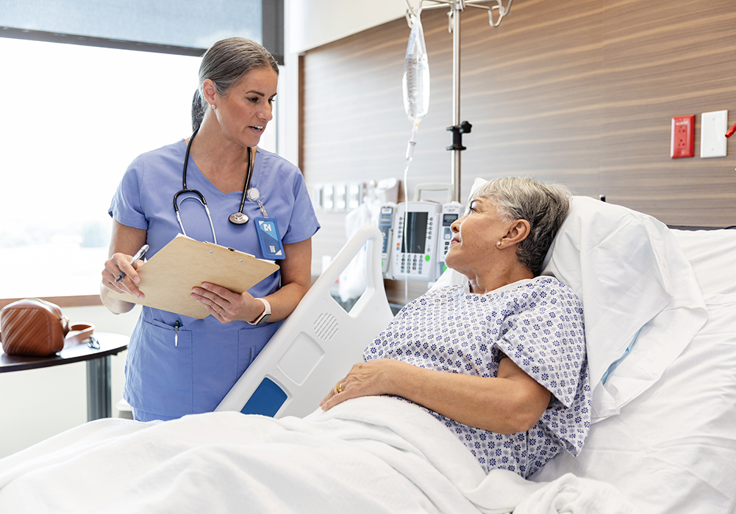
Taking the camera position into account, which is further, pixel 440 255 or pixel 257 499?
pixel 440 255

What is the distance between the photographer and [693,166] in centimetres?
180

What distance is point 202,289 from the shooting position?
133 centimetres

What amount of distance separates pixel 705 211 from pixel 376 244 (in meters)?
0.98

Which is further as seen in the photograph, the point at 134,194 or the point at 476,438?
the point at 134,194

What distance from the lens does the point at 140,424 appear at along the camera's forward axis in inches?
50.3

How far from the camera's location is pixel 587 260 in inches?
54.0

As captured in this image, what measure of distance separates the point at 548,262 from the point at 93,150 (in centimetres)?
262

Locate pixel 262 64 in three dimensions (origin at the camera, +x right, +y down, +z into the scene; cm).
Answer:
(-25, -46, 143)

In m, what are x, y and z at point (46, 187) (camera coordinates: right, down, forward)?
(-1.66, -0.36, 3.11)

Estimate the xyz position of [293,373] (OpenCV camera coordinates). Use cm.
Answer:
(-20, 31, 160)

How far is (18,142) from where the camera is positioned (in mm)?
3039

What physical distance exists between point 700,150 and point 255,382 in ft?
4.72

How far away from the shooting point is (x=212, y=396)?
4.97 feet

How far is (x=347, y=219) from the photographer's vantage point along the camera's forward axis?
3086mm

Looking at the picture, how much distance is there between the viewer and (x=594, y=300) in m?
1.32

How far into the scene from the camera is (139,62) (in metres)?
3.30

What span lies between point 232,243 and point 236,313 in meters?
0.19

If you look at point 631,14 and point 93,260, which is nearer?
point 631,14

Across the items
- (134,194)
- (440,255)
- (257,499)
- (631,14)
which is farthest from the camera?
(440,255)

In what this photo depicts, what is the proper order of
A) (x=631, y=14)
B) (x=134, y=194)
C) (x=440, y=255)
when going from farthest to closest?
(x=440, y=255)
(x=631, y=14)
(x=134, y=194)

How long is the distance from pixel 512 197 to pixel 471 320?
333 millimetres

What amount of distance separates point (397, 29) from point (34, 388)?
249cm
